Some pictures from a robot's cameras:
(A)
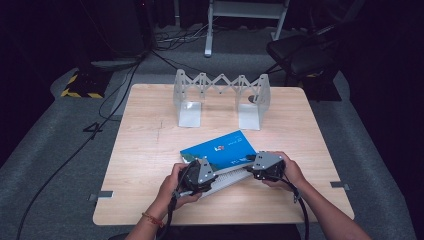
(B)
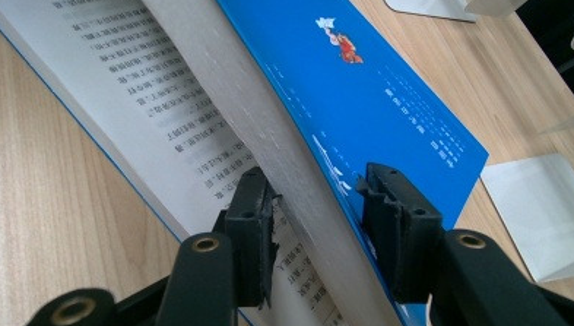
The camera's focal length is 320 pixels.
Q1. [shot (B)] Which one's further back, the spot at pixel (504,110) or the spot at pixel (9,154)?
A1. The spot at pixel (504,110)

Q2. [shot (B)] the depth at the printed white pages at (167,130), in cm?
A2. Around 14.9 cm

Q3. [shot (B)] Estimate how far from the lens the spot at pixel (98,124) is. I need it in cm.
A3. Around 13.9 cm

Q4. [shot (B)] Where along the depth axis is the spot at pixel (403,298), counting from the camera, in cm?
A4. Around 7.5 cm

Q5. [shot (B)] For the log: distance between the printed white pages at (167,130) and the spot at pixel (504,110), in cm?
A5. Around 29.0 cm

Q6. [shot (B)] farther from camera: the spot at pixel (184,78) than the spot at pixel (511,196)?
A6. Nope

